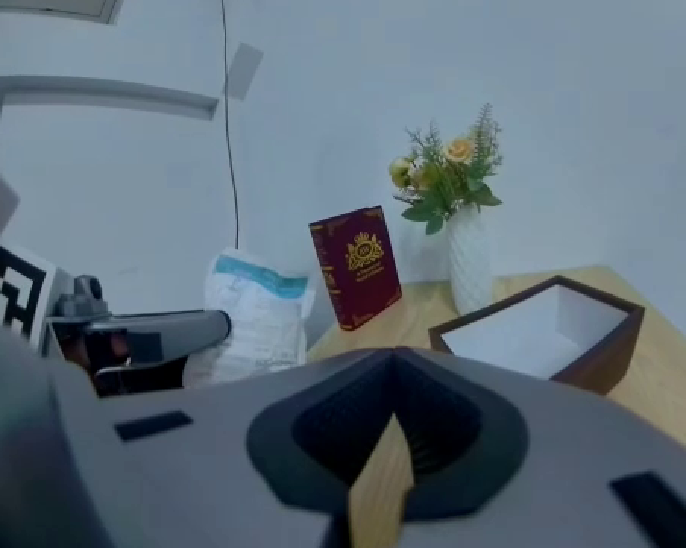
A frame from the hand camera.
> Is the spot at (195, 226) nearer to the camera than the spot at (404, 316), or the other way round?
The spot at (404, 316) is nearer.
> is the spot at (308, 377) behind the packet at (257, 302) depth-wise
Nope.
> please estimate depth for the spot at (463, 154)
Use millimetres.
Looks like 237 millimeters.
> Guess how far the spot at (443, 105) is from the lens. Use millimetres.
The spot at (443, 105) sits about 394 millimeters away.
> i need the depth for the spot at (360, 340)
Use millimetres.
Roughly 423 millimeters.
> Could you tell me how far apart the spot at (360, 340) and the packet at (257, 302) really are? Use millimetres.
About 263 millimeters, straight-line.
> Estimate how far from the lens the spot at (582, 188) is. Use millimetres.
About 296 millimeters.
